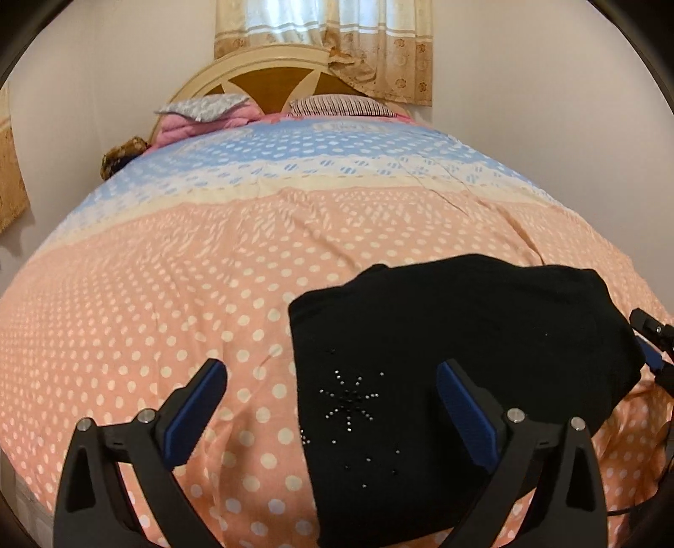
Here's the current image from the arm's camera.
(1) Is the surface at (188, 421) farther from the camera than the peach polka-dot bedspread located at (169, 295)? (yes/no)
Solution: no
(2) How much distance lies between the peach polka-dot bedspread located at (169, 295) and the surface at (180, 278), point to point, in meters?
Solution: About 0.027 meters apart.
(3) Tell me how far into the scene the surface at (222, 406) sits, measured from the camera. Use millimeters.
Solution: Estimated at 151 millimeters.
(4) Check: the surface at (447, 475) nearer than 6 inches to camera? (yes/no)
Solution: yes
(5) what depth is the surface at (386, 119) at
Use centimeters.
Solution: Looks like 115.9 centimeters.
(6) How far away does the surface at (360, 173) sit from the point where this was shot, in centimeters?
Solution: About 44.9 centimeters from the camera.
